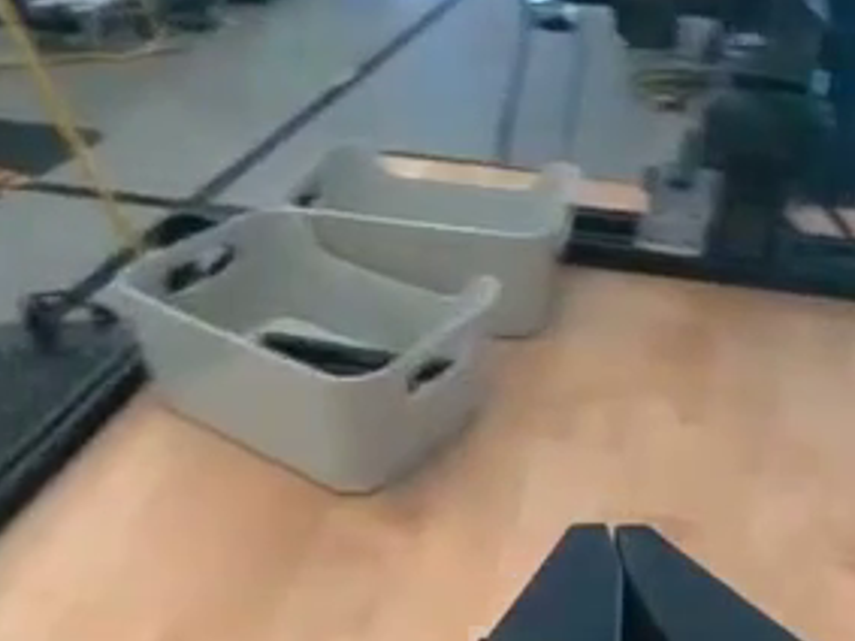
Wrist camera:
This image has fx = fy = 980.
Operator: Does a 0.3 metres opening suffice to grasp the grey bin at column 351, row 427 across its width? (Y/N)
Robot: Y
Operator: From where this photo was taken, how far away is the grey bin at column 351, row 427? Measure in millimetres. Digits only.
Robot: 501
